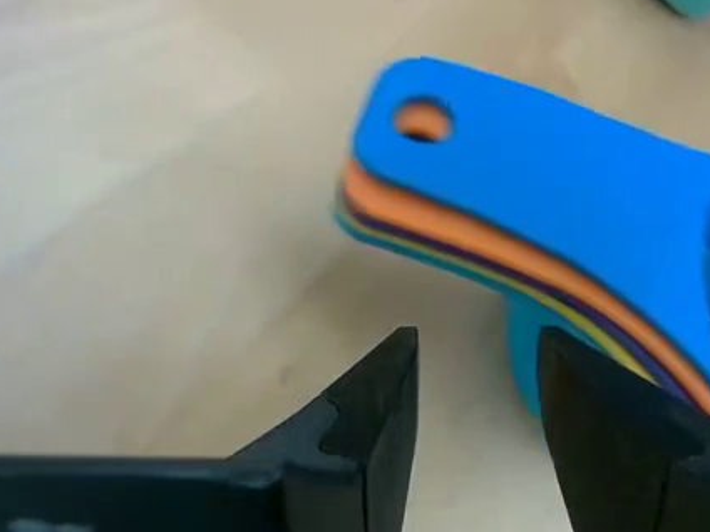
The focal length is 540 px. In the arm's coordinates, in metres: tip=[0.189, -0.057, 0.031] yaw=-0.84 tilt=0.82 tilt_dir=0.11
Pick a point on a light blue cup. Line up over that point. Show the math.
Light blue cup: at (640, 265)
Going straight down, the gripper lands at: (381, 364)
Offset right in the image ≈ 0.023 m
Offset up in the image ≈ 0.015 m
Image right, in the arm's axes = (cos(yaw), sin(yaw)) = (cos(-0.84), sin(-0.84)) = (0.667, -0.745)
Image up, in the arm's axes = (-sin(yaw), cos(yaw)) = (0.745, 0.667)
Move = offset right · image right + offset up · image up = 0.023 · (0.667, -0.745) + 0.015 · (0.745, 0.667) = (0.027, -0.007) m
Target = tip + move = (0.189, -0.057) + (0.027, -0.007) = (0.216, -0.064) m
Length of the move = √(0.027² + (-0.007)²) = 0.028 m
Lined up already (within 0.02 m)? 0.028 ≥ 0.02, so no
